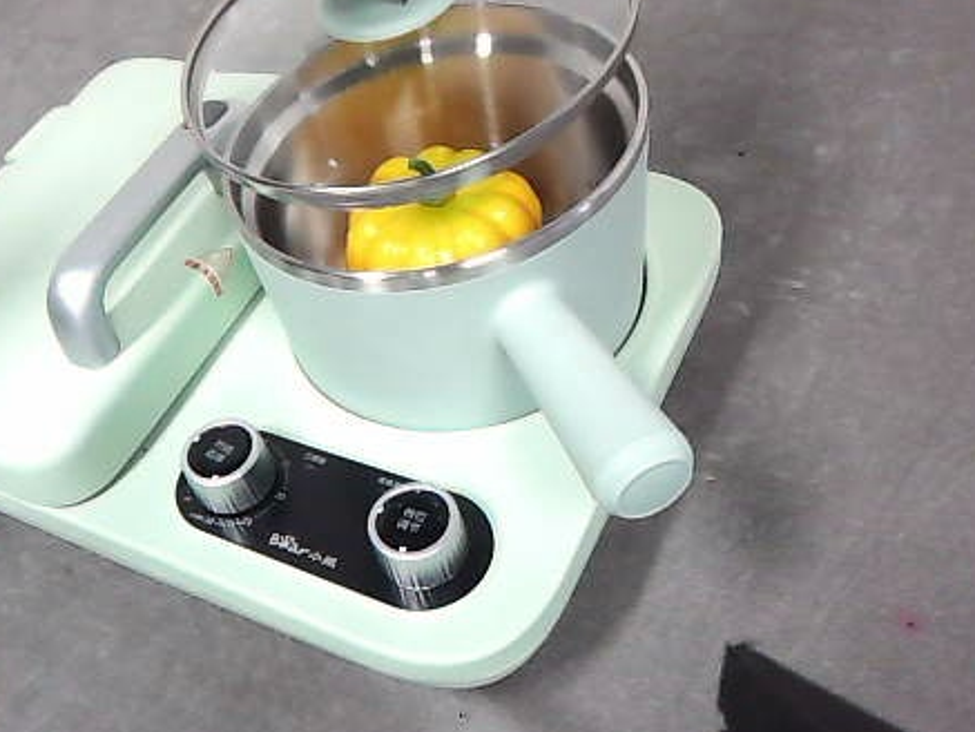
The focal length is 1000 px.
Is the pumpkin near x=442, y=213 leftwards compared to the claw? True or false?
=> False.
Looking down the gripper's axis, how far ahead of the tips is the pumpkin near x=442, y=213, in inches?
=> 11.6
